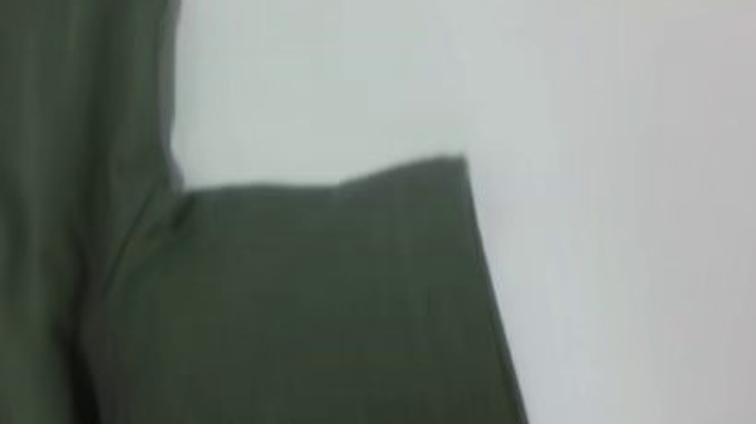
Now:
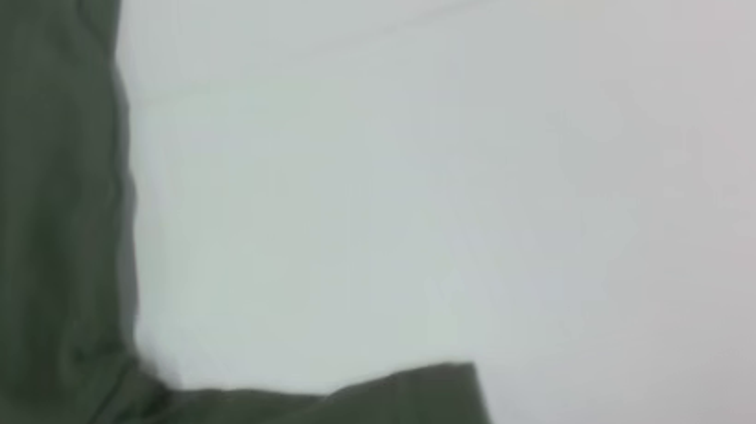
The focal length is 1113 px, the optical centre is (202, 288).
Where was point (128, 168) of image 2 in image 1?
out of view
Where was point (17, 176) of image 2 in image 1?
out of view
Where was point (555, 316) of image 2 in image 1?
[589, 91]
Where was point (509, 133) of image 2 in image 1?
out of view
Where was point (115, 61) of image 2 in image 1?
out of view
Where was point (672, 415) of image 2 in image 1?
[696, 176]
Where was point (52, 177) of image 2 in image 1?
out of view
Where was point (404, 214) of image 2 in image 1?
[445, 4]
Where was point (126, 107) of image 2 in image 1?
out of view
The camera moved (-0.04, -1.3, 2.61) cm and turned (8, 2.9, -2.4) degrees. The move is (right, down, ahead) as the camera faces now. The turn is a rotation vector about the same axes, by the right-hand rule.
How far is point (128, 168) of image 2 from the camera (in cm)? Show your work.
Match in image 1: out of view, so can't triangulate
Depth ≈ 34.9 cm
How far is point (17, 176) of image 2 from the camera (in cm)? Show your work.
Match in image 1: out of view, so can't triangulate
Depth ≈ 35.1 cm
